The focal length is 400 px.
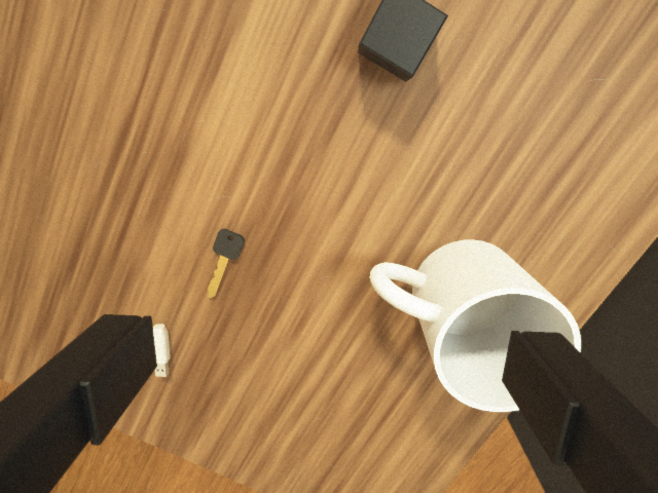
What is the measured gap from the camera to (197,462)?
13.24 inches

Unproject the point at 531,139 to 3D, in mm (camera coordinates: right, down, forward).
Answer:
(122, -65, 242)

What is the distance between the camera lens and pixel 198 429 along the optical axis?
0.325m

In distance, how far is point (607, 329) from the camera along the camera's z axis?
594mm

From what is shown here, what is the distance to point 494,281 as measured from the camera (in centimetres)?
20.0

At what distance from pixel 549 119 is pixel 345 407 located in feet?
0.795

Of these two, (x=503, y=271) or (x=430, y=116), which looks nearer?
(x=503, y=271)

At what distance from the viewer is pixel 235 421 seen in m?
0.321

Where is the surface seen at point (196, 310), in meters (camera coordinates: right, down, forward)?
(-0.096, 0.047, 0.291)

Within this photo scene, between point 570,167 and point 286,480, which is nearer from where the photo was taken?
point 570,167

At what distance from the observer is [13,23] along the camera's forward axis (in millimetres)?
238

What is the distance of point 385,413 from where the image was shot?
0.310m

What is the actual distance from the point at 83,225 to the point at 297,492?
0.272m

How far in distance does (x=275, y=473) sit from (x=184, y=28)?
1.099 feet

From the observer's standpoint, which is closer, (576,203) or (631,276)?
(576,203)

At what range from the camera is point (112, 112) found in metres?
0.251

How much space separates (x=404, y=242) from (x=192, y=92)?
0.163 meters
